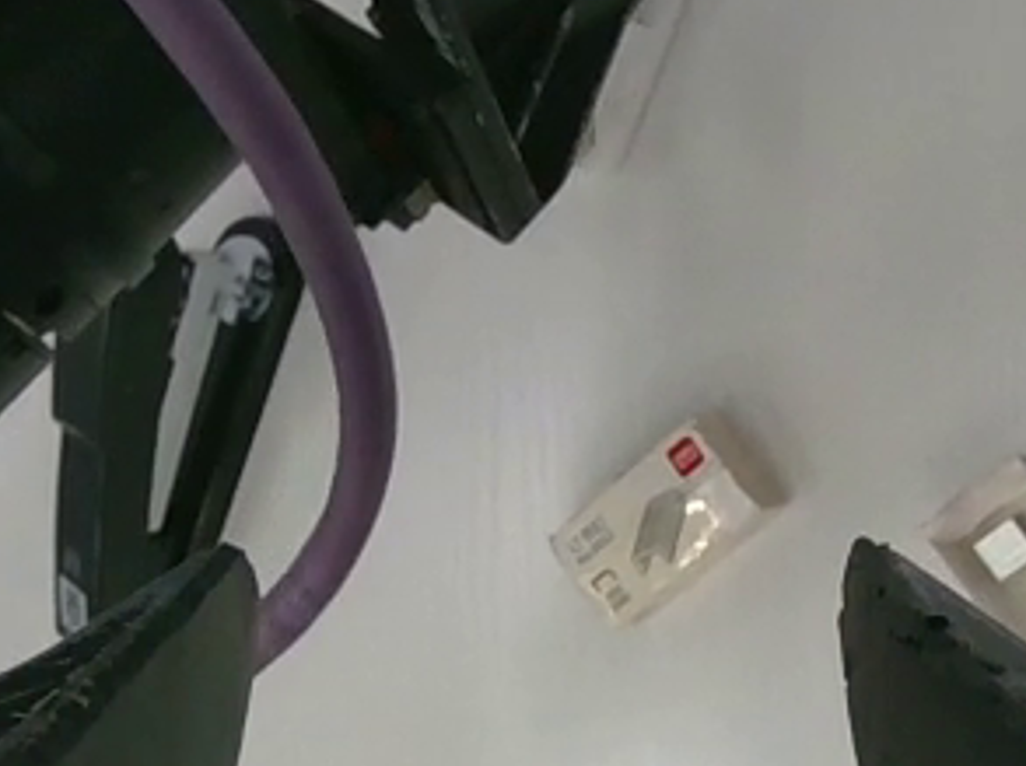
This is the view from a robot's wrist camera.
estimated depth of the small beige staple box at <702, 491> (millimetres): 344
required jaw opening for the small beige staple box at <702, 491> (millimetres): 33
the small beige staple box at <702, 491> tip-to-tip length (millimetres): 57
